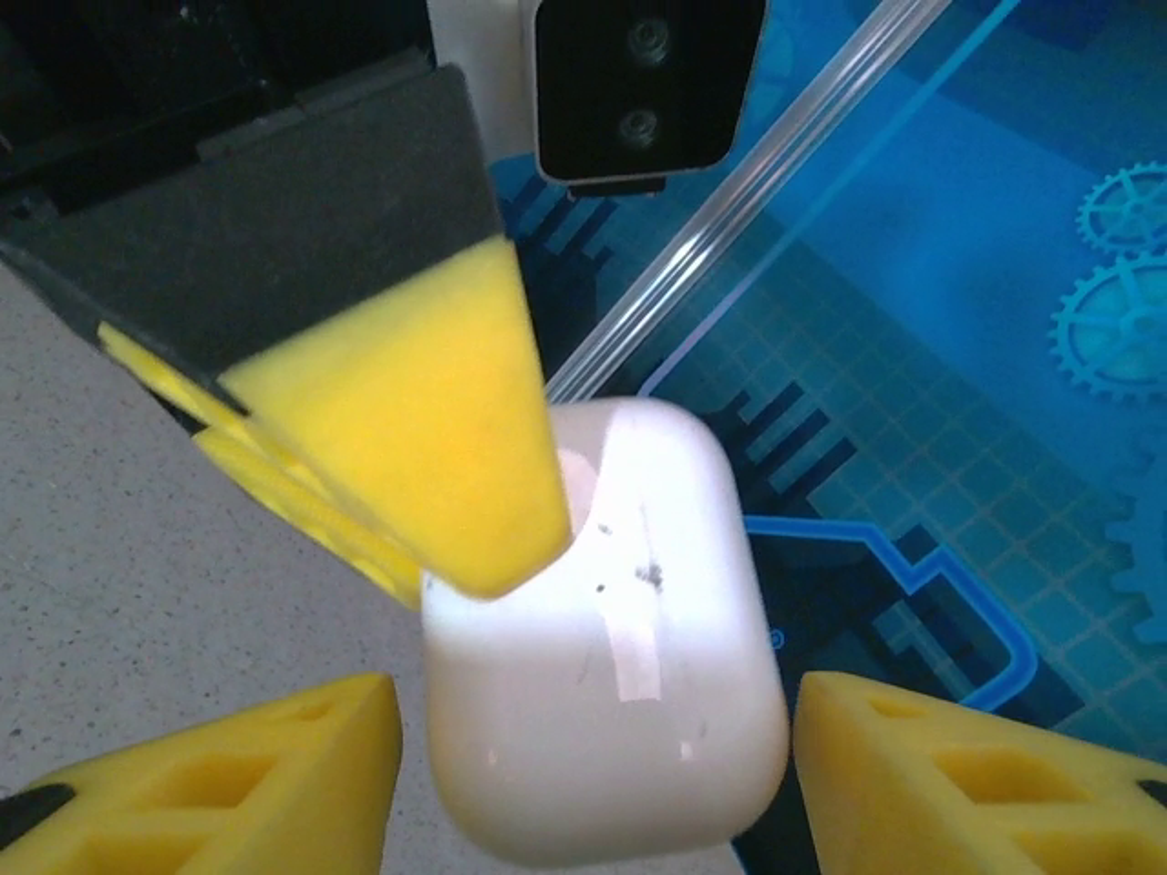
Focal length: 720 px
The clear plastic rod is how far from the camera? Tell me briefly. 84.1 centimeters or so.
